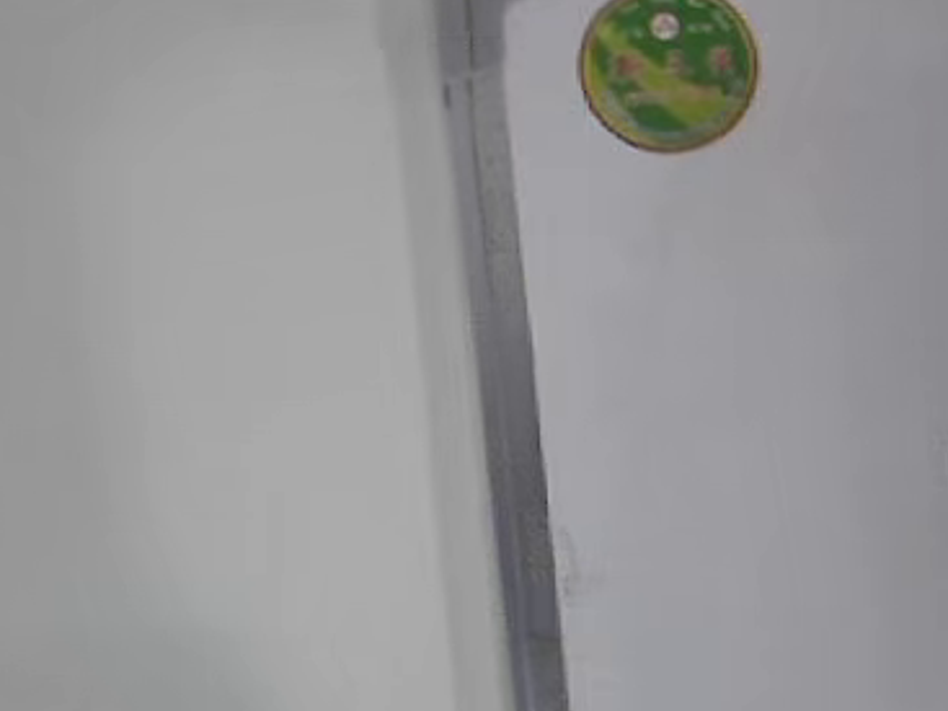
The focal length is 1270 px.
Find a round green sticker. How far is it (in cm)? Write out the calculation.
Pixel: (667, 65)
Edge pixels: (579, 67), (758, 67)
Span in pixels = 758 - 579 = 179 px
Actual span ≈ 5.5 cm
Depth = focal length · actual span / span in pixels = 1270 · 5.5 / 179 = 39.0 cm
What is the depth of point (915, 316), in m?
0.39
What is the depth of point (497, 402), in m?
0.38
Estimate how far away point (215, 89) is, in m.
0.39
